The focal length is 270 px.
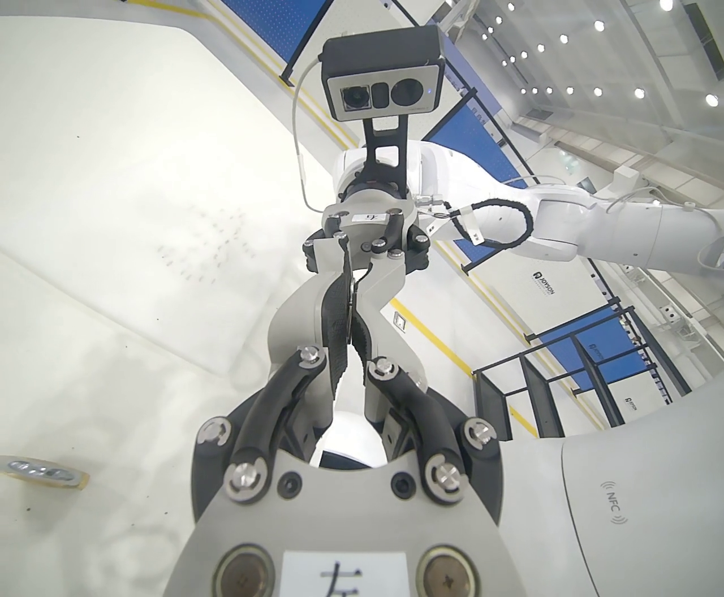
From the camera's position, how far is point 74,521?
5.56 inches

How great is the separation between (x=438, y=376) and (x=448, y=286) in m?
1.33

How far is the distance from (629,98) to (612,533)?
6412 mm

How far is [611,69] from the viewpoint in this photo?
3.63 m

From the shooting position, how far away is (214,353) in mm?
251

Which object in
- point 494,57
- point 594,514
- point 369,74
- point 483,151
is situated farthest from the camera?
point 494,57

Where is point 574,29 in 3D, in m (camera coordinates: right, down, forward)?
(3.458, -4.181, 3.640)

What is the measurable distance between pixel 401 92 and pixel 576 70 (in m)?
6.84

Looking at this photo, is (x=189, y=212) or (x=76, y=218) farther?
(x=189, y=212)

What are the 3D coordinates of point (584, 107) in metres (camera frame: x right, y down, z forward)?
(4.467, -3.671, 4.750)

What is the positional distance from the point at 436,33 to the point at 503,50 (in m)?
7.42

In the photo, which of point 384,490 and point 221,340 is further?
point 221,340

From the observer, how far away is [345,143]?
272.1cm

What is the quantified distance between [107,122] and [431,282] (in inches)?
105.02

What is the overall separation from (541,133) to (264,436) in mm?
7380

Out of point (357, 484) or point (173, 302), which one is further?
point (173, 302)

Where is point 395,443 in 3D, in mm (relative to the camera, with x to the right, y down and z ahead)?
(14, 45, 84)

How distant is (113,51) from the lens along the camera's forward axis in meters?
0.33

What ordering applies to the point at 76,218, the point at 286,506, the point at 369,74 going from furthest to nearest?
the point at 76,218
the point at 369,74
the point at 286,506

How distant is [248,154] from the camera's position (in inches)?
17.00

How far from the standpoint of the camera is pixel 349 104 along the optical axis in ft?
0.51

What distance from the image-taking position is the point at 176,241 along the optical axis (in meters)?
0.28

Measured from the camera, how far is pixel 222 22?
2.21 meters
